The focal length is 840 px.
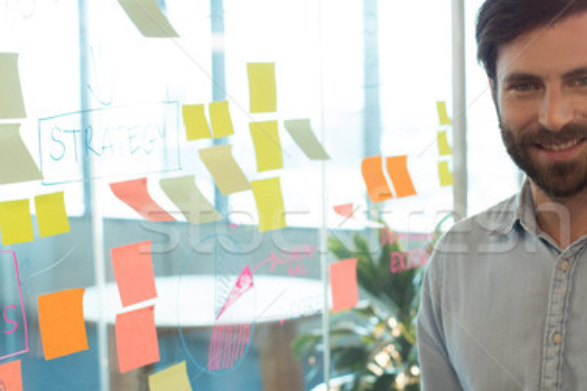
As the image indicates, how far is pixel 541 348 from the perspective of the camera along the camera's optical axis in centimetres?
88

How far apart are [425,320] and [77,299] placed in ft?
1.41

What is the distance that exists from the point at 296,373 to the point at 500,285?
1.91 ft

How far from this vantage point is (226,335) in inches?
50.1

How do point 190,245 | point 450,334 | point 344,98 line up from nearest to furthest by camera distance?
point 450,334
point 190,245
point 344,98

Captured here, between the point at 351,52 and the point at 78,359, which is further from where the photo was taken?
the point at 351,52

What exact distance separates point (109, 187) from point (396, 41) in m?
0.70

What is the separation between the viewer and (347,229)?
150 centimetres

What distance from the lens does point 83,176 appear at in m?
1.05

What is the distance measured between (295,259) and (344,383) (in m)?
0.29

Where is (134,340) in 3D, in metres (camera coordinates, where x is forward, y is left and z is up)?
(1.13, 0.21, -0.19)

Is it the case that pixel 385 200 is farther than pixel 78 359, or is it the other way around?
pixel 385 200

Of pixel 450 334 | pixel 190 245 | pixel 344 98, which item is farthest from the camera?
pixel 344 98

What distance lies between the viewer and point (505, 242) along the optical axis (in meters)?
0.96

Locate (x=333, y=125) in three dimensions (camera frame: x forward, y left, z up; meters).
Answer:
(1.44, -0.07, 0.12)

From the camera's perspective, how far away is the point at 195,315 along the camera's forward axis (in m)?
1.22

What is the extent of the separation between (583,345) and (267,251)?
0.59 m

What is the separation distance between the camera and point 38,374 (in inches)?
39.8

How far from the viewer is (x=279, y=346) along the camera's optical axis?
4.53 ft

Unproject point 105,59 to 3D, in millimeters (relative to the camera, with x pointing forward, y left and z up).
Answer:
(1075, 235, 169)

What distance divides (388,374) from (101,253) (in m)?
0.67

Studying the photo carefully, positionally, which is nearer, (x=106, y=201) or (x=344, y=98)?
(x=106, y=201)

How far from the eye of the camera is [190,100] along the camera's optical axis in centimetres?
119
